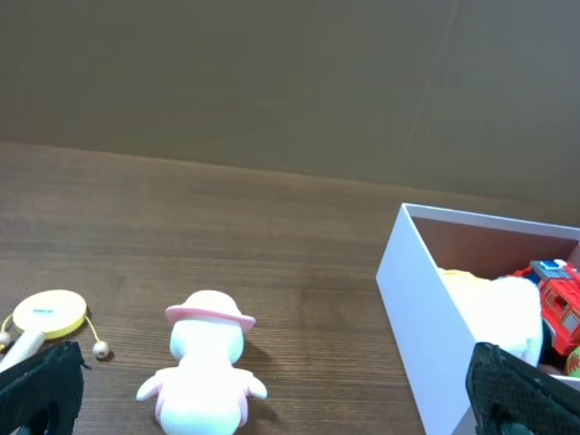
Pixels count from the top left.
Q: Is the point at 183,318 farther from the camera than the point at 14,209, or is it the other way around?
A: Looking at the point at 183,318 and the point at 14,209, the one further back is the point at 14,209.
Q: Say the depth of the point at 125,387.
A: In this image, the depth of the point at 125,387 is roughly 269 mm.
Q: Tell me the distance from the viewpoint to the point at 314,403.
A: The point at 314,403 is at a depth of 284 mm.
